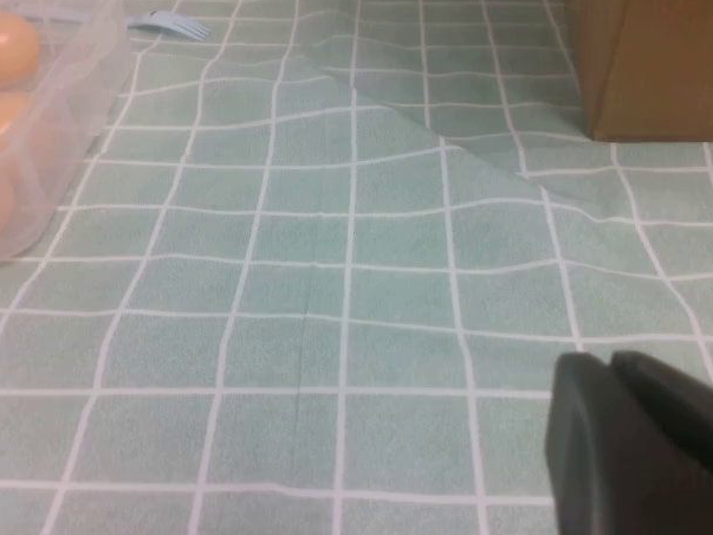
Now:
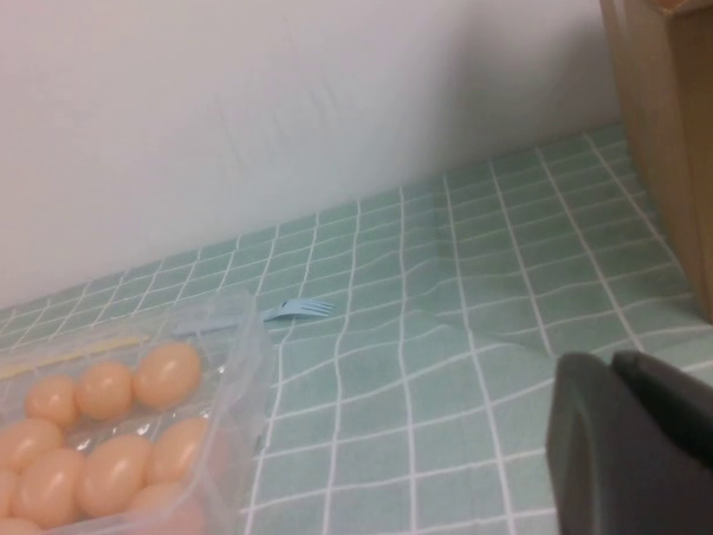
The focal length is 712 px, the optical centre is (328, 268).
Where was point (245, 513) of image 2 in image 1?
[64, 210]
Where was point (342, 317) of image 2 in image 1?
[217, 46]
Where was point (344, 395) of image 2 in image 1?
[202, 122]
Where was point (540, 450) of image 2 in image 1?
[395, 214]
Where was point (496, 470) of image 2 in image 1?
[345, 223]
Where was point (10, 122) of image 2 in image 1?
out of view
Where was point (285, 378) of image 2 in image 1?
[138, 90]
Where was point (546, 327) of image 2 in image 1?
[431, 106]
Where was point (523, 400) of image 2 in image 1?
[390, 166]
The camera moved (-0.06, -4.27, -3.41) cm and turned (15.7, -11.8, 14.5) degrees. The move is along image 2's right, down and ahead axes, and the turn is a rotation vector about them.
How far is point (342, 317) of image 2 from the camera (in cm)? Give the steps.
In image 1: (217, 46)
Lens distortion: small
Corrected for the turn = (217, 46) rotated by (-15.7, 11.8, -14.5) degrees = (340, 263)
Shift in y = 263 - 317 = -54 px
Pixels from centre = 263 - 268 = -5 px
Depth = (focal length * move down - pixels from centre * move ahead) / shift = (712 * (-4.27) - (-5) * (-3.41)) / (-54) = (-3040.24 - 17.05) / (-54) = -3057.29 / (-54) = 56.6 cm
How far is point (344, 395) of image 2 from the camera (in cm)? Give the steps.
In image 1: (202, 122)
Lens distortion: small
Corrected for the turn = (202, 122) rotated by (-15.7, 11.8, -14.5) degrees = (343, 335)
Shift in y = 335 - 395 = -60 px
Pixels from centre = 335 - 268 = 67 px
Depth = (focal length * move down - pixels from centre * move ahead) / shift = (712 * (-4.27) - 67 * (-3.41)) / (-60) = (-3040.24 - (-228.47)) / (-60) = -2811.77 / (-60) = 46.9 cm
